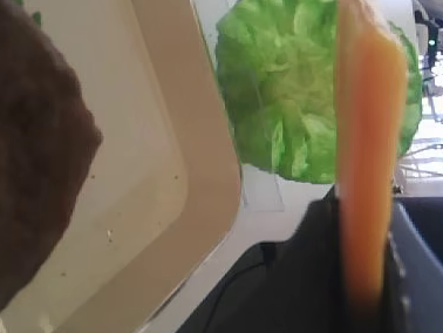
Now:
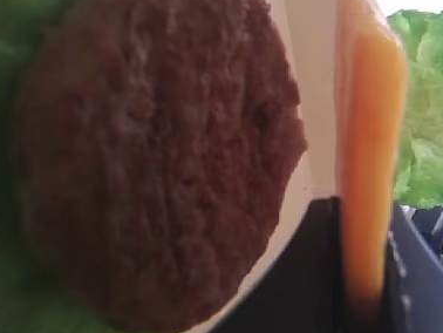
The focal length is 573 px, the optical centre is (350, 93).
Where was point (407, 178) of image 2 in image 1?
[304, 155]
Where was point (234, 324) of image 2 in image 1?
on the gripper
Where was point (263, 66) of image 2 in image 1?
[12, 60]
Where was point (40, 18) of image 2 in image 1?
out of view
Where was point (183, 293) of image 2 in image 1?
out of view
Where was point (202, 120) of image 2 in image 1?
out of view
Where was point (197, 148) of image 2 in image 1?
out of view
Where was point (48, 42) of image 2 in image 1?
out of view
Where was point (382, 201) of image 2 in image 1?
moved
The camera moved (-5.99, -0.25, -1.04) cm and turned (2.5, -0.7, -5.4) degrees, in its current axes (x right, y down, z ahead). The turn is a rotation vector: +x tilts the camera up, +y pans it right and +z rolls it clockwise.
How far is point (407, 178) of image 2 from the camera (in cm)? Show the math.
Match in image 1: (304, 155)
Lens distortion: small
Without the rotation = (304, 155) rotated by (-2.5, 0.7, 5.4) degrees = (304, 176)
Shift in x = 304 - 407 = -103 px
Pixels from centre = 304 - 350 = -46 px
Depth = (focal length * move right - pixels from centre * move ahead) / shift = (573 * (-5.99) - (-46) * (-1.04)) / (-103) = (-3432.27 - 47.84) / (-103) = -3480.11 / (-103) = 33.8 cm
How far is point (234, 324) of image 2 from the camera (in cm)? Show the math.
Match in image 1: it moves with the camera, so can't triangulate
Depth by eye ~ 7.3 cm
